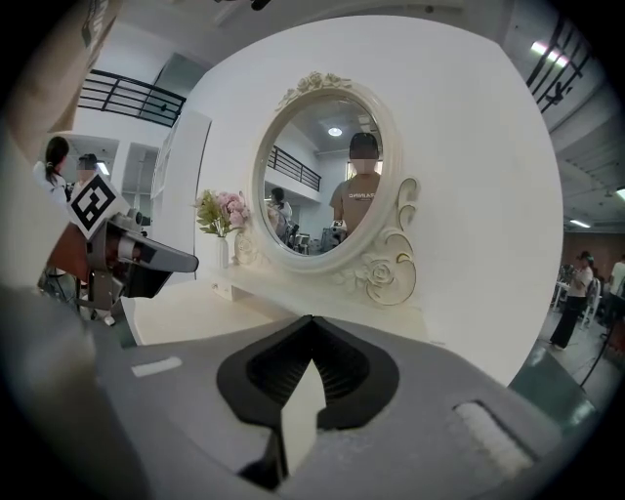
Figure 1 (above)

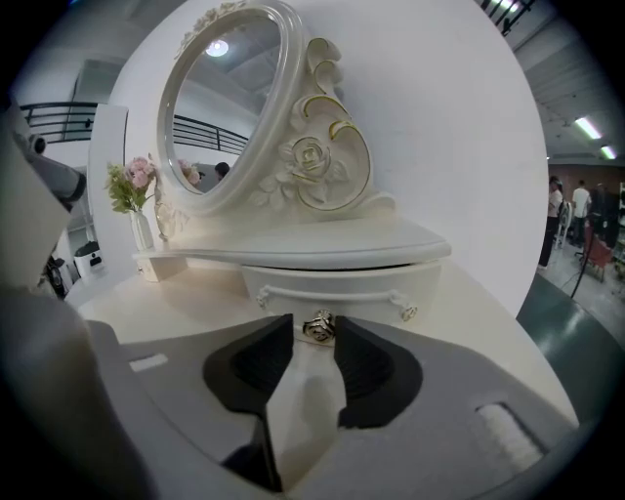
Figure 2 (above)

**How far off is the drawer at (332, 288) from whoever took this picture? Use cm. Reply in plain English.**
Somewhere near 10.5cm.

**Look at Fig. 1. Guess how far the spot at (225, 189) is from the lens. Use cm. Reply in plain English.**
It's roughly 66.9cm from the lens.

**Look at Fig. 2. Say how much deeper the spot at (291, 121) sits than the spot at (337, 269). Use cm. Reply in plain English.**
7.7cm more distance.

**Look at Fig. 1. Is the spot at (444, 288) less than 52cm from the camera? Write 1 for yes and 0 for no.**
1

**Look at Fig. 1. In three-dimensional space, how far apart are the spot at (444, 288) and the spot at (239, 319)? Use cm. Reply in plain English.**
55.7cm

